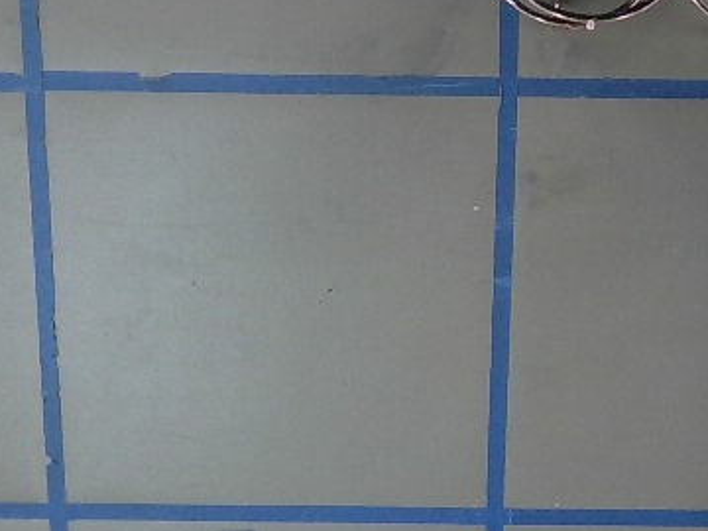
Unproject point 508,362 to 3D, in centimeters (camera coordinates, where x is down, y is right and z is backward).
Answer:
(5.3, 8.4, -49.2)

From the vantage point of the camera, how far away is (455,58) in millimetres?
457

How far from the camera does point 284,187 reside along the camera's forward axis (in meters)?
0.484

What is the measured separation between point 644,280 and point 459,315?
10.1cm

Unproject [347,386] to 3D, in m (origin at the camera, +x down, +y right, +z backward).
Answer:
(0.066, -0.003, -0.506)

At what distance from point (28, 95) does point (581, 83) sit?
28.5cm

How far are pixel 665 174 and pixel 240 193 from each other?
0.223 metres

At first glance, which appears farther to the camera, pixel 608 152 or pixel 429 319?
pixel 429 319

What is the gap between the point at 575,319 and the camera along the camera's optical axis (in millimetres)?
482

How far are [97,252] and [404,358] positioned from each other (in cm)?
17.3

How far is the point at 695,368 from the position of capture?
48.0 centimetres

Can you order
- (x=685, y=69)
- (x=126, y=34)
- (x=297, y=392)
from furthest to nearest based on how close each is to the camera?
1. (x=297, y=392)
2. (x=126, y=34)
3. (x=685, y=69)

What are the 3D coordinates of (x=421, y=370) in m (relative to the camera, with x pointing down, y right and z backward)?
(0.057, 0.037, -0.499)

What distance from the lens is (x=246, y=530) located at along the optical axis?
533 millimetres

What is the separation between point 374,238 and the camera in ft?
1.590

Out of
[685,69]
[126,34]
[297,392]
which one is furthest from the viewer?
[297,392]

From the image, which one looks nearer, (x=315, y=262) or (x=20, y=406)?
(x=315, y=262)

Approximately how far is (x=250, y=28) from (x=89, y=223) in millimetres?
135

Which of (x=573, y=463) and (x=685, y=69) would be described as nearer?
(x=685, y=69)

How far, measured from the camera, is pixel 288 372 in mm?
508

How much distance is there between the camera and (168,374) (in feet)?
1.694

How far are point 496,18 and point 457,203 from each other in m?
0.098

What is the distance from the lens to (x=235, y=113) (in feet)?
1.567
